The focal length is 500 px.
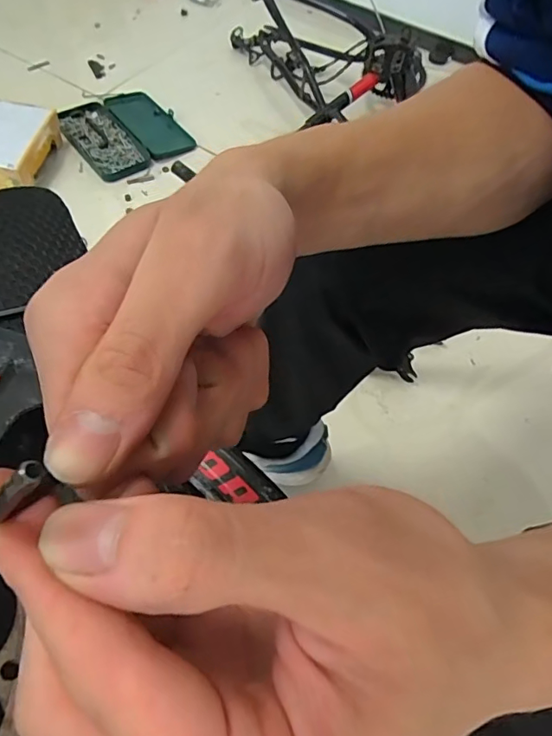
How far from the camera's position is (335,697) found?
4.00 inches

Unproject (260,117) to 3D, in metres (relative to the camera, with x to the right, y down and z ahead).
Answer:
(-0.043, -0.661, 1.271)

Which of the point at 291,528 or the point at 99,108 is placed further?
the point at 99,108

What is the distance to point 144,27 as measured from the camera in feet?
4.376

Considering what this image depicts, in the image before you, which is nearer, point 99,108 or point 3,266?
point 3,266

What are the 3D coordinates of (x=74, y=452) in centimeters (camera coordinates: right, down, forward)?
(-4.5, 1.8, 10.9)

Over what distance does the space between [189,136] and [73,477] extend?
3.853 ft

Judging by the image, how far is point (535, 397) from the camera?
89.9 cm

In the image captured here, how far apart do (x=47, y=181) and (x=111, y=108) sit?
0.311 meters

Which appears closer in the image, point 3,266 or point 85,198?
point 3,266

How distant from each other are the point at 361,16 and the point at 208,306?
157.3 cm

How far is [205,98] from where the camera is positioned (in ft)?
3.952

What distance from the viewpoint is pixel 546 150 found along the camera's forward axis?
0.253 meters

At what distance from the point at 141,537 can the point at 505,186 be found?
0.236 m

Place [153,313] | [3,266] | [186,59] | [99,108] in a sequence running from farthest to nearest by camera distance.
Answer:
1. [186,59]
2. [99,108]
3. [3,266]
4. [153,313]

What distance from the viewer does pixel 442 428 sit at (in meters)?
0.888

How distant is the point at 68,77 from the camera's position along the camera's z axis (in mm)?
1145

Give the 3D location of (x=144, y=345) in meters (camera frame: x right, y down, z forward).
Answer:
(-0.031, -0.006, 0.114)

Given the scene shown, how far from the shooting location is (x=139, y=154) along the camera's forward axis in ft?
3.437

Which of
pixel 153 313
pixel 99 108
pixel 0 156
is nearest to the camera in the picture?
pixel 153 313

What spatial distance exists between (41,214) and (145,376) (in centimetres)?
31.0

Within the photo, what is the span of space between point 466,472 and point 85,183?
2.954 ft

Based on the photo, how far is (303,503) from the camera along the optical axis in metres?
0.105
